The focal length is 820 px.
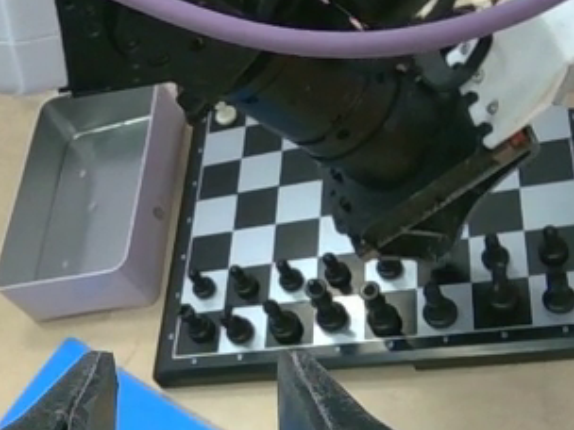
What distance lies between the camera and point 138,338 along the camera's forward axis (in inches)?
22.34

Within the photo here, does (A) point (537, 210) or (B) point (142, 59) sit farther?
(A) point (537, 210)

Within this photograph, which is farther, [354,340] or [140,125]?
[140,125]

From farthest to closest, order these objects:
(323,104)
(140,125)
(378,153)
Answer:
(140,125), (378,153), (323,104)

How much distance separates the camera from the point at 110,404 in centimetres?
13.0

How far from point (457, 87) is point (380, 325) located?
15.8 centimetres

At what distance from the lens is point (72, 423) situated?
10.1 cm

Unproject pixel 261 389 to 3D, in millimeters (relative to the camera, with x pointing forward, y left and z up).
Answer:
(511, 17, -110)

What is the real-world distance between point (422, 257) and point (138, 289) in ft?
0.68

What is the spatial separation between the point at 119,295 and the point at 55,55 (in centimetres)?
30.9

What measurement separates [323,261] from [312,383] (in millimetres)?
391

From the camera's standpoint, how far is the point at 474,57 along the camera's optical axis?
0.38m

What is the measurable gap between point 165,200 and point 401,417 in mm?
245

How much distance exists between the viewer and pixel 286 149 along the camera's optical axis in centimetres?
60.1

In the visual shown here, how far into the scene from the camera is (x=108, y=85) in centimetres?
29.6

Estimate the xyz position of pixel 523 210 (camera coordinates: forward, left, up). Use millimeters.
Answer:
(507, -139, 2)

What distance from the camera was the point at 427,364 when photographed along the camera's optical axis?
1.562 feet

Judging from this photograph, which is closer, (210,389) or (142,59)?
(142,59)

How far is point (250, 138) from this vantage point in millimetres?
620

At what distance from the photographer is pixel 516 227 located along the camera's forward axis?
502mm

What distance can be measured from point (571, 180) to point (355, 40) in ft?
0.86

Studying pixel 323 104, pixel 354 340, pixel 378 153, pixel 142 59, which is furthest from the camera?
pixel 354 340

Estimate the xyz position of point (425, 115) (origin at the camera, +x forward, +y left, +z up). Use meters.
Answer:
(0.373, -0.060, 0.043)
